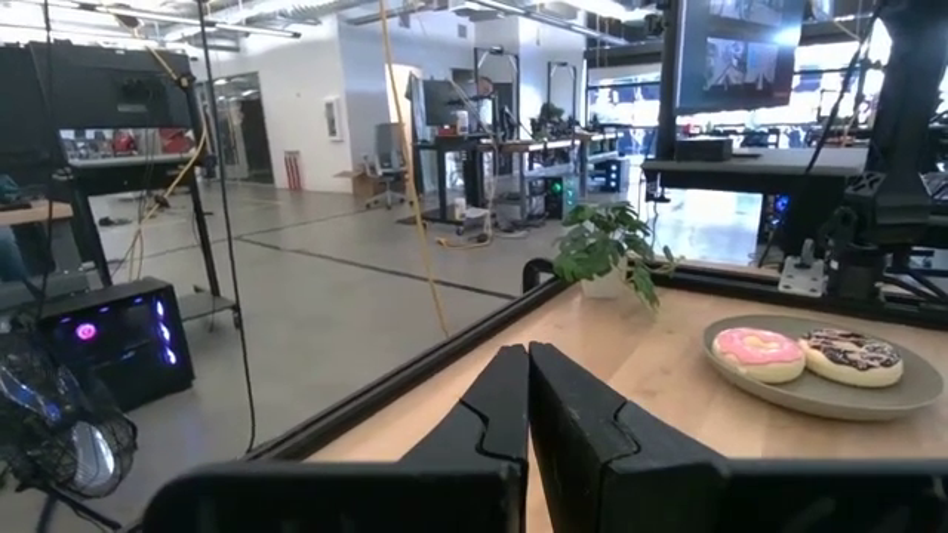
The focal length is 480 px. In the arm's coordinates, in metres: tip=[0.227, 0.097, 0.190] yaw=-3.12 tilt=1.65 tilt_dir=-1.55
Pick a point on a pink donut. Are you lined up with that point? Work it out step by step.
Pink donut: at (757, 348)
Spot straight below the gripper: below the picture
Offset right in the picture ~ 0.258 m
Offset up in the picture ~ 0.326 m
Picture right, in the arm's axes = (cos(yaw), sin(yaw)) = (cos(-3.12), sin(-3.12)) = (-1.000, -0.022)
Picture up, in the arm's axes = (-sin(yaw), cos(yaw)) = (0.022, -1.000)
Move = offset right * picture right + offset up * picture up = 0.258 * (-1.000, -0.022) + 0.326 * (0.022, -1.000) = (-0.251, -0.332) m
Goal = tip + move = (0.227, 0.097) + (-0.251, -0.332) = (-0.024, -0.235) m
Distance to move = sqrt((-0.251)**2 + (-0.332)**2) = 0.416 m
Lined up (within 0.02 m)? 0.416 >= 0.02, so no
